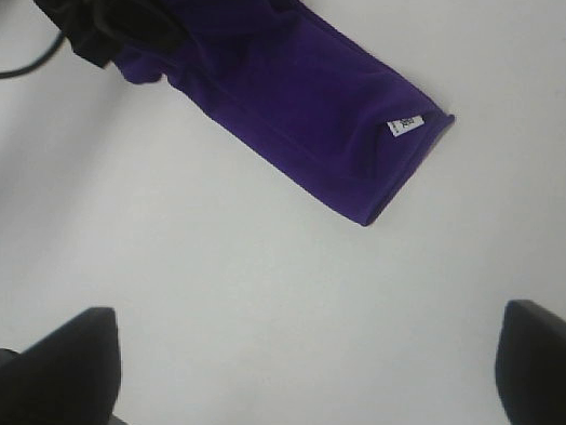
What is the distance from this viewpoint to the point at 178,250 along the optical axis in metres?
0.481

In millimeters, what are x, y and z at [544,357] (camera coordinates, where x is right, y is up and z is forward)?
(48, -27, 99)

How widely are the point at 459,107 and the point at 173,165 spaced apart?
248 mm

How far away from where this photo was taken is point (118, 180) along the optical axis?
1.668ft

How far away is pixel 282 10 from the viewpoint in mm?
441

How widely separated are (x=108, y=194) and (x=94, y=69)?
11.9cm

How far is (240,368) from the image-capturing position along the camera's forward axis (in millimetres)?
456

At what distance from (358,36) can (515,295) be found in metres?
0.233

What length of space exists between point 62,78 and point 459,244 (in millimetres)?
400

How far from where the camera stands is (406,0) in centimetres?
42.0

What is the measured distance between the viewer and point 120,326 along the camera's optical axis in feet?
1.643

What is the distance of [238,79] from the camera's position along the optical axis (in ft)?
1.466

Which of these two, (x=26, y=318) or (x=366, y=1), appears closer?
(x=366, y=1)

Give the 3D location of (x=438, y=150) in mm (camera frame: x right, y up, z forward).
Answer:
(118, 47, 407)

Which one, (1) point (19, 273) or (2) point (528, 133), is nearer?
(2) point (528, 133)

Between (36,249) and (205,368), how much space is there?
0.699 feet

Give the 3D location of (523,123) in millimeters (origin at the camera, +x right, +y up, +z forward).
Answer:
(176, 65, 389)

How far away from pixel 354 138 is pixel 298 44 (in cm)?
9.0

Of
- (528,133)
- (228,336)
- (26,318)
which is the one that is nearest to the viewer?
(528,133)

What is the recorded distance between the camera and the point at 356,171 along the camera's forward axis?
0.410 m

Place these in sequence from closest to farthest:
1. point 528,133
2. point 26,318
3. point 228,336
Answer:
point 528,133 < point 228,336 < point 26,318

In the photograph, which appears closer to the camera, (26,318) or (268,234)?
(268,234)

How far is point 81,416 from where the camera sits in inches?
4.11
